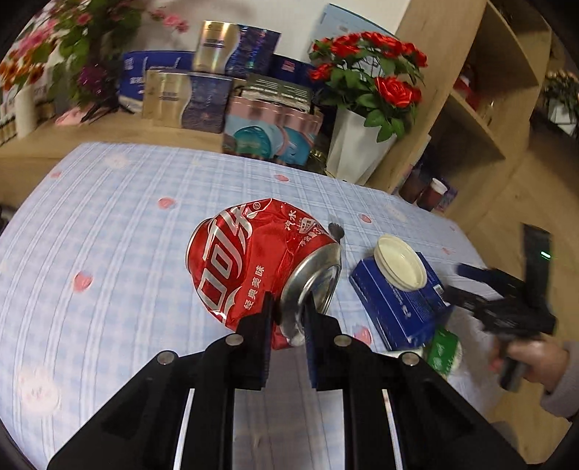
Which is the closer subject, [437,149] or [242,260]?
[242,260]

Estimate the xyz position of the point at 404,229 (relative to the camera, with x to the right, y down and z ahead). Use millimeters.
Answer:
(261, -13, 464)

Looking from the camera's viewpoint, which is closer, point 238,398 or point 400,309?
point 238,398

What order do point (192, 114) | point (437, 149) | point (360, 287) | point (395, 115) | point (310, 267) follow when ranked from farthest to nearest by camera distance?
point (437, 149) → point (192, 114) → point (395, 115) → point (360, 287) → point (310, 267)

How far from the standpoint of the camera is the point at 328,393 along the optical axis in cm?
17.6

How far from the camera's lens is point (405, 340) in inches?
7.87

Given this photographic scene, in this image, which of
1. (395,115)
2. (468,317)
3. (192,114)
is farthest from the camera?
(192,114)

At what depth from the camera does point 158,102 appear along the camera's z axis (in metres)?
0.471

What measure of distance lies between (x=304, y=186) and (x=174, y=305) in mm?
329

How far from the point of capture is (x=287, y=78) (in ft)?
1.807

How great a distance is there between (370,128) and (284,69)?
1.074ft

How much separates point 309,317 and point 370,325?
19.8 cm

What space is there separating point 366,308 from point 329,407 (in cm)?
13.6

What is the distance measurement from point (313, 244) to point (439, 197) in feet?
2.423

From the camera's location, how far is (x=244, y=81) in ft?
1.609

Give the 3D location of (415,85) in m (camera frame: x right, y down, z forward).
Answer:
(0.345, -0.411, 0.442)

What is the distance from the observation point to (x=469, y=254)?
0.545 m

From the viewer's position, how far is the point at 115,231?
21.8 cm

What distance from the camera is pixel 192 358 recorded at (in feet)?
0.217

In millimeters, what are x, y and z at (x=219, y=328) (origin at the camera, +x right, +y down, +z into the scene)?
(-66, 88, 192)

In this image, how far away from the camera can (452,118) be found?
2.161ft

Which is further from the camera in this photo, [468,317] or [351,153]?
[351,153]

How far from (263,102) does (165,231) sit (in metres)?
0.313
